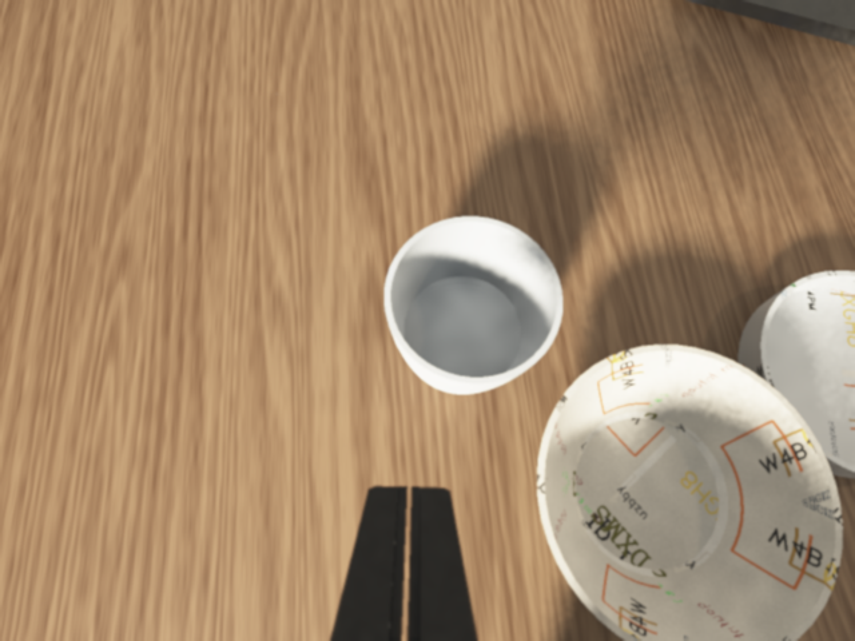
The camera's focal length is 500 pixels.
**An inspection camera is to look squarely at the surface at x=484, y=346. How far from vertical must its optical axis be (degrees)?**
0 deg

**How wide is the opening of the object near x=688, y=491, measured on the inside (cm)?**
8.0 cm

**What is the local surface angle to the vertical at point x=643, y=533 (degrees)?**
90 deg

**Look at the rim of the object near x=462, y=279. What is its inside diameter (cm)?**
4.9 cm

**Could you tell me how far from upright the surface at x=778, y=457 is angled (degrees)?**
33 deg

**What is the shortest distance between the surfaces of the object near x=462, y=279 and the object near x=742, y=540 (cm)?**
1.2 cm

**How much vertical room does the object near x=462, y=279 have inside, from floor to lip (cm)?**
3.5 cm

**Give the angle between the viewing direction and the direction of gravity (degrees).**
18 deg

